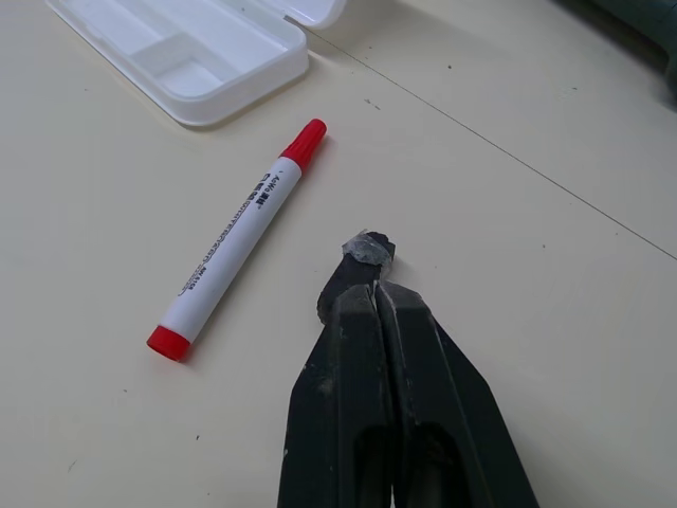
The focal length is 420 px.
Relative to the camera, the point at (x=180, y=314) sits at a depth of 14.5 cm.
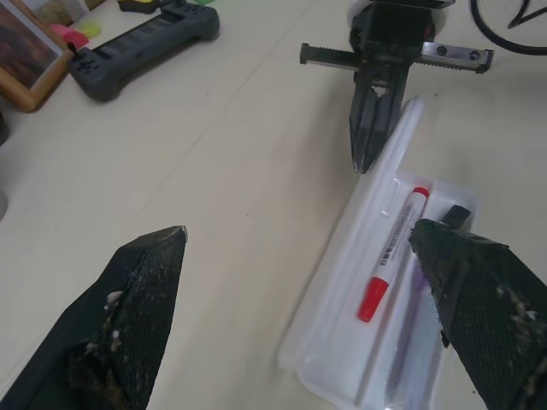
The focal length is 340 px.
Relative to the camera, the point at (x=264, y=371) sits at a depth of 24.0 cm.
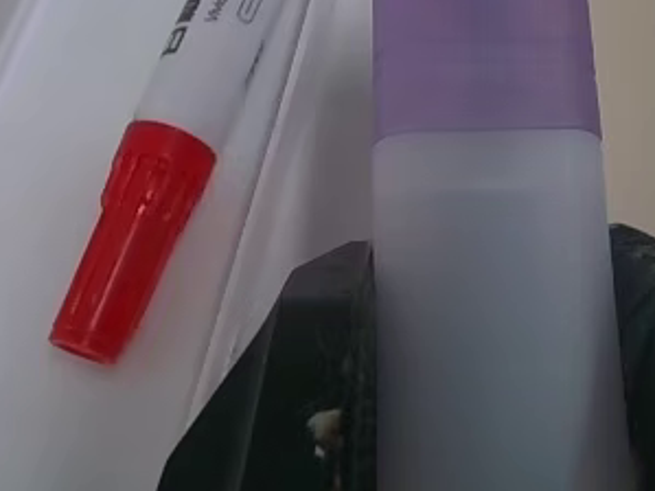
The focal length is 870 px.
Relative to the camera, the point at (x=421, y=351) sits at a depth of 8.4 cm.
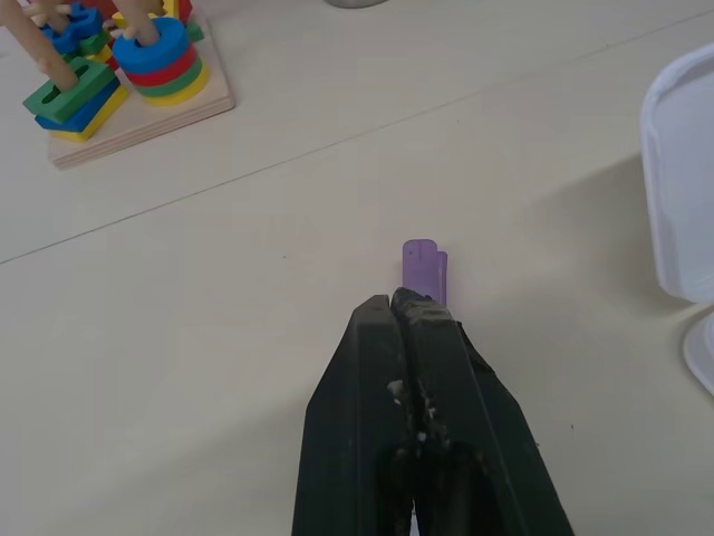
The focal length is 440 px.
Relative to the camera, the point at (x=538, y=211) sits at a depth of 22.5 cm.
